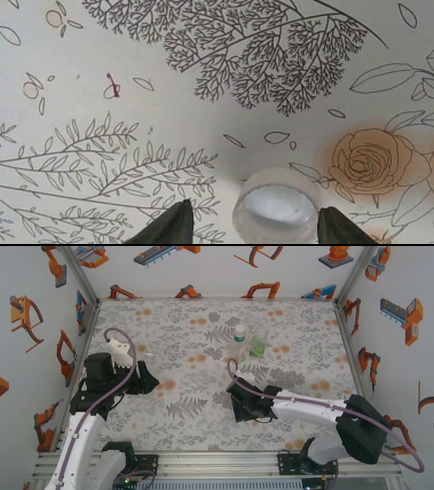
Current distance from fingertips to the white bottle cap @ (277, 211) (inches)? -> 0.6 inches.
